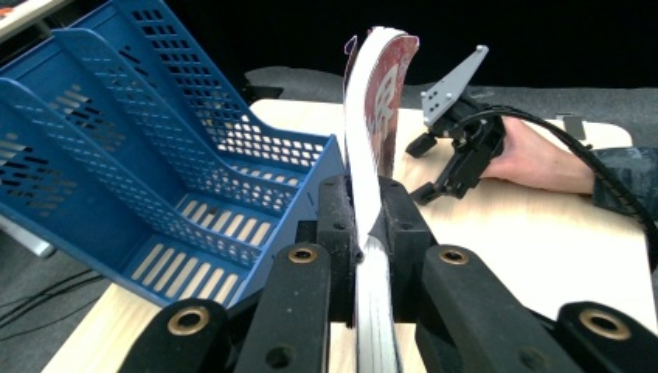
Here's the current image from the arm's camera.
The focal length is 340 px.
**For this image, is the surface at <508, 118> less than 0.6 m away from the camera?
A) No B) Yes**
B)

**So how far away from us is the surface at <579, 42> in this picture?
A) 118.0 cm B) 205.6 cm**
A)

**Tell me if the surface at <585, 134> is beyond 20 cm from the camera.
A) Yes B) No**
A)

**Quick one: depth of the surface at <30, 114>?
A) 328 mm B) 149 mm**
A)

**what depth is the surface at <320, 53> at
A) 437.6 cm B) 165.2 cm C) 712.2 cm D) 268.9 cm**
B)

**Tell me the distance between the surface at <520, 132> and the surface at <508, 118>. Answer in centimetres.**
2.0 cm

